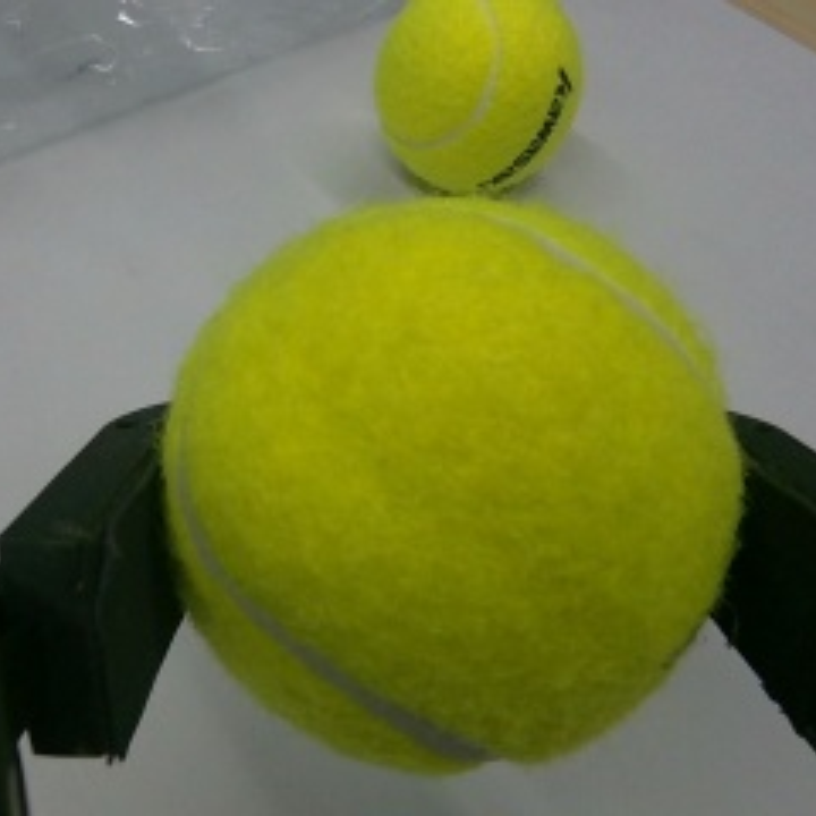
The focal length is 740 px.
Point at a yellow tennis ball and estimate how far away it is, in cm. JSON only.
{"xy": [450, 453], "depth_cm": 6.4}
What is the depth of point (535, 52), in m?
0.210
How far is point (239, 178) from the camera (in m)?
0.260
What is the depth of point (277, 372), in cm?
6.9
